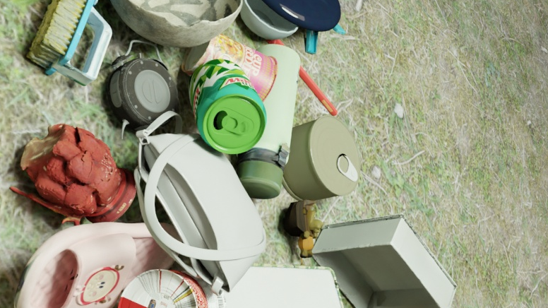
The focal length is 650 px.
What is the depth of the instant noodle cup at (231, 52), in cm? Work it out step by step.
Edge pixels: (189, 50), (274, 80)
True span parallel to the image plane ≈ 12.8 cm
Span in the image = √((274 − 189)² + (80 − 50)²) = 90 px
Distance = focal length × true span / span in the image = 650 × 12.8 / 90 = 92.4 cm
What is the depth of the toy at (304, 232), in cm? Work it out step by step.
Edge pixels: (289, 205), (312, 255)
True span parallel to the image plane ≈ 8.2 cm
Span in the image = √((312 − 289)² + (255 − 205)²) = 55 px
Distance = focal length × true span / span in the image = 650 × 8.2 / 55 = 96.9 cm
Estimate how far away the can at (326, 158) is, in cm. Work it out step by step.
Edge pixels: (322, 117), (321, 199)
True span parallel to the image plane ≈ 13.0 cm
Span in the image = √((322 − 321)² + (199 − 117)²) = 82 px
Distance = focal length × true span / span in the image = 650 × 13.0 / 82 = 103.0 cm
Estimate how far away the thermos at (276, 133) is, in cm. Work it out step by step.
Edge pixels: (284, 45), (254, 198)
True span parallel to the image plane ≈ 22.9 cm
Span in the image = √((284 − 254)² + (198 − 45)²) = 156 px
Distance = focal length × true span / span in the image = 650 × 22.9 / 156 = 95.4 cm
